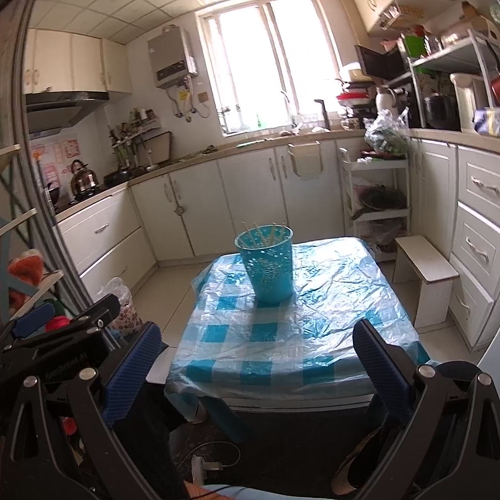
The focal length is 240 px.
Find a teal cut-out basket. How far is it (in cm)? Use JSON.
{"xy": [269, 266], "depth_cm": 50.7}
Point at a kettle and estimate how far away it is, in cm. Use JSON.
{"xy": [85, 179], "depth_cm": 133.9}
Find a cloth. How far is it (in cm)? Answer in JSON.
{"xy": [241, 348], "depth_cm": 45.2}
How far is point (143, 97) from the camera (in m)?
1.635
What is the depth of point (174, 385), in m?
0.392
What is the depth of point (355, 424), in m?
0.563
